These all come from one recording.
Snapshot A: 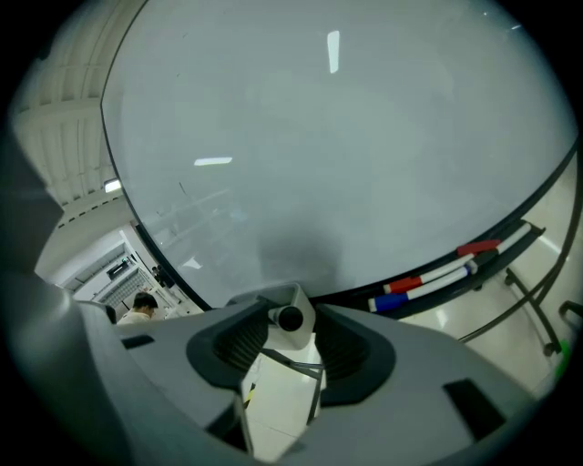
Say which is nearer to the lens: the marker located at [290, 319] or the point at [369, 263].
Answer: the marker located at [290, 319]
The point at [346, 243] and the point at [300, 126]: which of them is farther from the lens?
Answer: the point at [346, 243]
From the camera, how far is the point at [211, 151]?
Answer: about 0.120 m
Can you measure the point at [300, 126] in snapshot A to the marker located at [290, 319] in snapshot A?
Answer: about 0.143 m
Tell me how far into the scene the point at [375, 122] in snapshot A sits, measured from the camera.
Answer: about 0.076 m
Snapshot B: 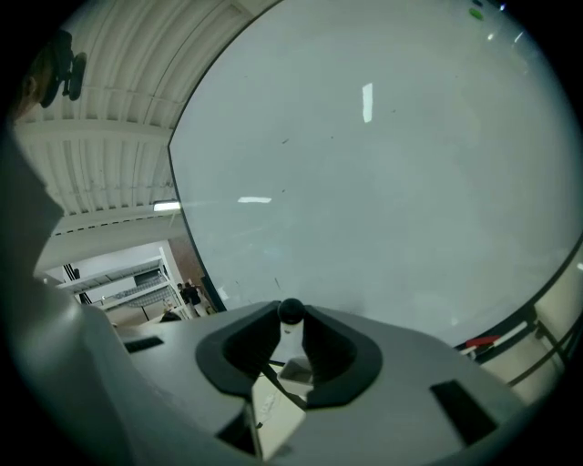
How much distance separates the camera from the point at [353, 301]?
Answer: about 0.171 m
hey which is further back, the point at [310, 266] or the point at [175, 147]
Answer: the point at [175, 147]
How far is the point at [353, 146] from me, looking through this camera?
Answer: about 0.137 m
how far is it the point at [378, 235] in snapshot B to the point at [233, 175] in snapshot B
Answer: about 0.257 m
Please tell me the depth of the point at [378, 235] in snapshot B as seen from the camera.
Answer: about 0.143 m
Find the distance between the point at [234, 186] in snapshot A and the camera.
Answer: about 0.134 m
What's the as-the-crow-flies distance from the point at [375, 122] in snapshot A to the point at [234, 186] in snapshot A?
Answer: about 0.138 m
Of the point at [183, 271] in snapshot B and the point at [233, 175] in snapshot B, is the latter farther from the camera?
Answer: no
